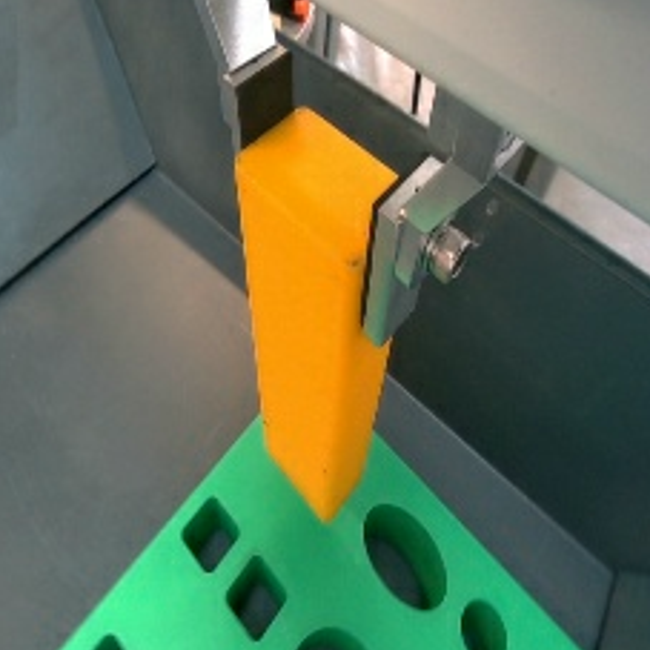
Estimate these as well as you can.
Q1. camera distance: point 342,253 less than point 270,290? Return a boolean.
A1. True

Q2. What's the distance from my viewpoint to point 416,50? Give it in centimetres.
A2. About 7.9 centimeters

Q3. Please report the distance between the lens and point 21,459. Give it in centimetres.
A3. About 31.8 centimeters

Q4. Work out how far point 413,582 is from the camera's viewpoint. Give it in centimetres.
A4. About 31.0 centimeters

